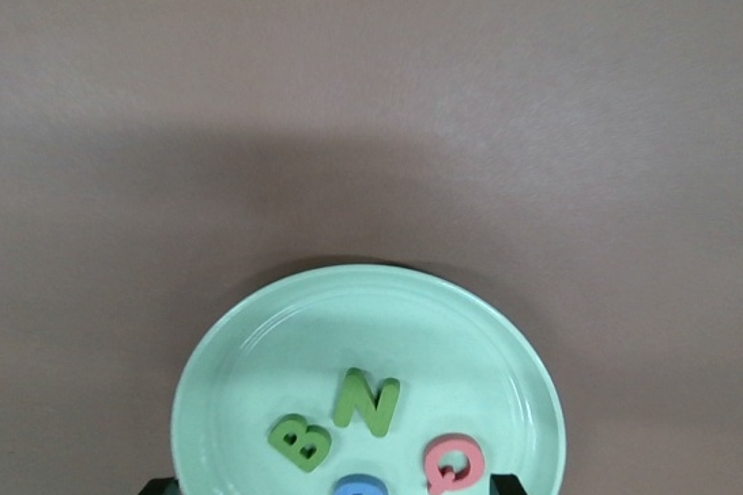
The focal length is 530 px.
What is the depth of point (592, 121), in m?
0.24
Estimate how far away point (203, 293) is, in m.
0.28
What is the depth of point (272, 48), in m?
0.24
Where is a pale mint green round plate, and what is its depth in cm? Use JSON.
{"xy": [225, 371], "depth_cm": 27.1}
